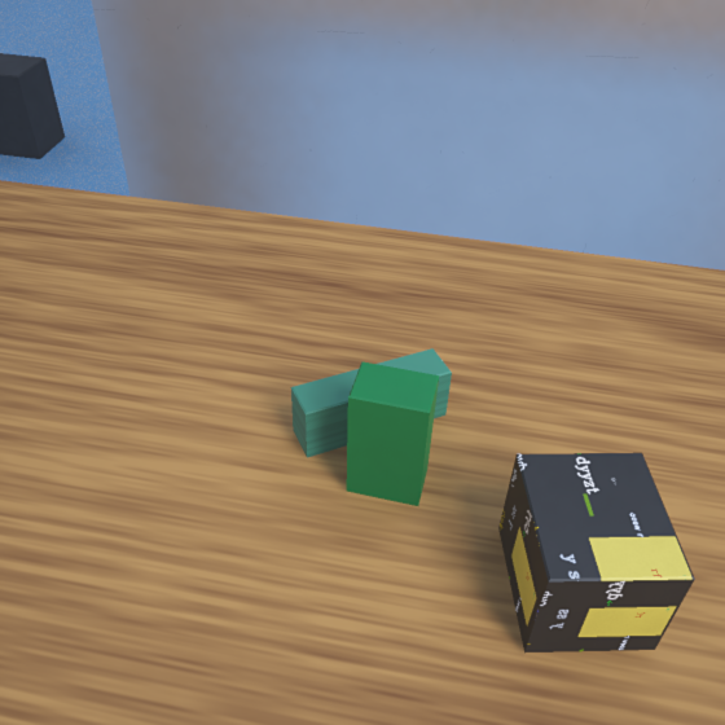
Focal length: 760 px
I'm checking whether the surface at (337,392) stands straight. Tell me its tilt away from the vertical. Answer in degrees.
90 deg
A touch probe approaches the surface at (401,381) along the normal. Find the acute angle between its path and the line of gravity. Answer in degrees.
0 deg
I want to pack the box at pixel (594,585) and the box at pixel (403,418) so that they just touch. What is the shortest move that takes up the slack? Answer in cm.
4.0 centimetres
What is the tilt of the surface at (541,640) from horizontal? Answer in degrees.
90 deg
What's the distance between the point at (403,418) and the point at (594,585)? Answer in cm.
10.5 centimetres
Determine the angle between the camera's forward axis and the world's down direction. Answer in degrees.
49 deg
